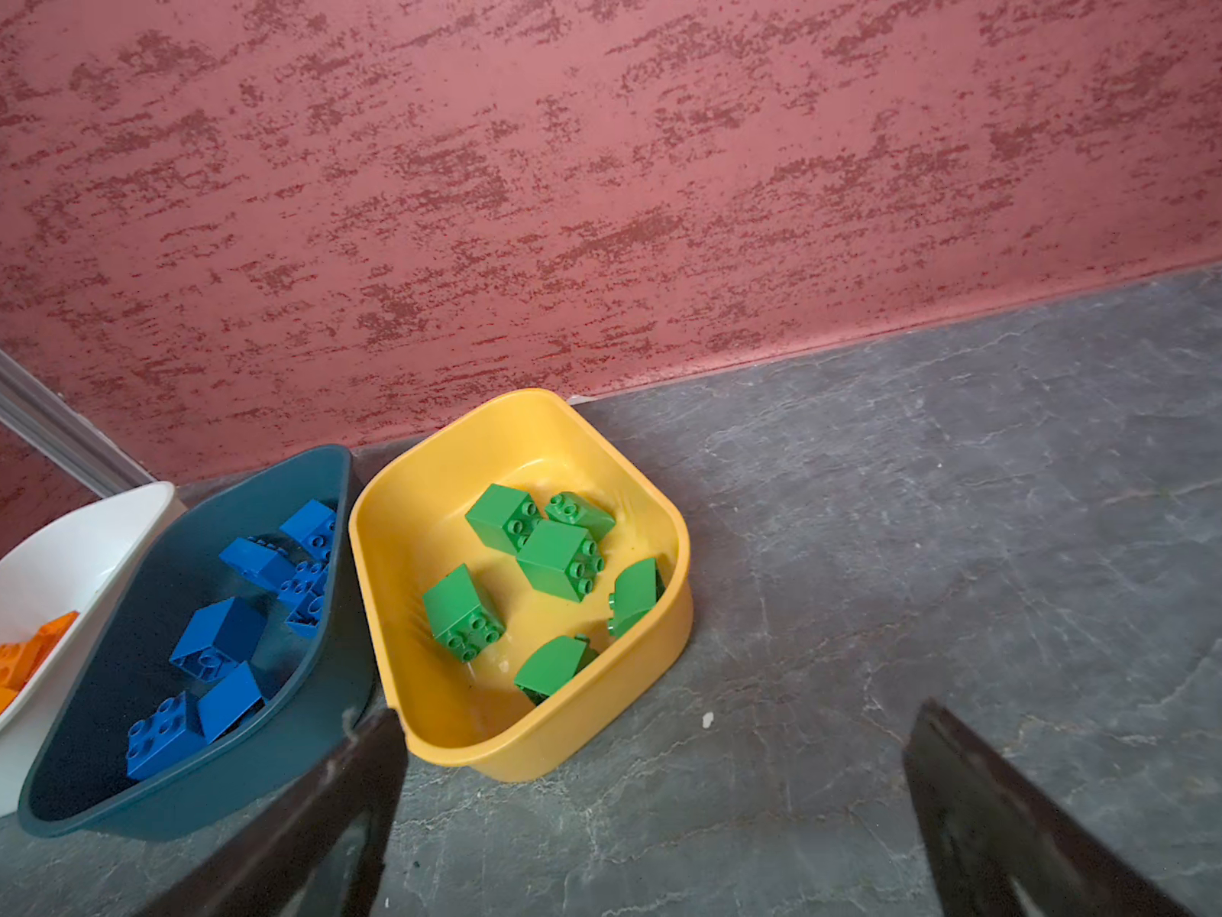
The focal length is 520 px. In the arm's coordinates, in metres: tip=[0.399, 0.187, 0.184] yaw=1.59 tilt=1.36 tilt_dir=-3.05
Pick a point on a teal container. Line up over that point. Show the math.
Teal container: at (75, 766)
Going straight down, the gripper lands: below the picture
Error right in the picture ≈ -0.367 m
Error up in the picture ≈ 0.076 m
Picture right, in the arm's axes = (cos(yaw), sin(yaw)) = (cos(1.59), sin(1.59)) = (-0.019, 1.000)
Picture up, in the arm's axes = (-sin(yaw), cos(yaw)) = (-1.000, -0.019)
Move = error right * picture right + error up * picture up = -0.367 * (-0.019, 1.000) + 0.076 * (-1.000, -0.019) = (-0.069, -0.368) m
Target = tip + move = (0.399, 0.187) + (-0.069, -0.368) = (0.330, -0.181) m
Length of the move = sqrt((-0.069)^2 + (-0.368)^2) = 0.374 m
Lined up before the move (within 0.02 m)? 0.374 >= 0.02, so no
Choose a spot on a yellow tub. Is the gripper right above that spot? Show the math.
Yellow tub: at (524, 444)
Going straight down, the gripper lands: below the picture
Error right in the picture ≈ -0.148 m
Error up in the picture ≈ 0.288 m
Picture right, in the arm's axes = (cos(yaw), sin(yaw)) = (cos(1.59), sin(1.59)) = (-0.019, 1.000)
Picture up, in the arm's axes = (-sin(yaw), cos(yaw)) = (-1.000, -0.019)
Move = error right * picture right + error up * picture up = -0.148 * (-0.019, 1.000) + 0.288 * (-1.000, -0.019) = (-0.285, -0.153) m
Target = tip + move = (0.399, 0.187) + (-0.285, -0.153) = (0.114, 0.034) m
Length of the move = sqrt((-0.285)^2 + (-0.153)^2) = 0.323 m
Lined up (within 0.02 m)? 0.323 >= 0.02, so no
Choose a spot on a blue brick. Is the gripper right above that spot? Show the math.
Blue brick: at (224, 632)
Going straight down, the gripper lands: below the picture
Error right in the picture ≈ -0.350 m
Error up in the picture ≈ 0.161 m
Picture right, in the arm's axes = (cos(yaw), sin(yaw)) = (cos(1.59), sin(1.59)) = (-0.019, 1.000)
Picture up, in the arm's axes = (-sin(yaw), cos(yaw)) = (-1.000, -0.019)
Move = error right * picture right + error up * picture up = -0.350 * (-0.019, 1.000) + 0.161 * (-1.000, -0.019) = (-0.154, -0.353) m
Target = tip + move = (0.399, 0.187) + (-0.154, -0.353) = (0.245, -0.166) m
Length of the move = sqrt((-0.154)^2 + (-0.353)^2) = 0.385 m
Lined up (within 0.02 m)? 0.385 >= 0.02, so no
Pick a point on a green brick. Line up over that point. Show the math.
Green brick: at (503, 517)
Going straight down, the gripper lands: below the picture
Error right in the picture ≈ -0.143 m
Error up in the picture ≈ 0.203 m
Picture right, in the arm's axes = (cos(yaw), sin(yaw)) = (cos(1.59), sin(1.59)) = (-0.019, 1.000)
Picture up, in the arm's axes = (-sin(yaw), cos(yaw)) = (-1.000, -0.019)
Move = error right * picture right + error up * picture up = -0.143 * (-0.019, 1.000) + 0.203 * (-1.000, -0.019) = (-0.200, -0.147) m
Target = tip + move = (0.399, 0.187) + (-0.200, -0.147) = (0.199, 0.040) m
Length of the move = sqrt((-0.200)^2 + (-0.147)^2) = 0.248 m
Lined up before the move (within 0.02 m)? 0.248 >= 0.02, so no
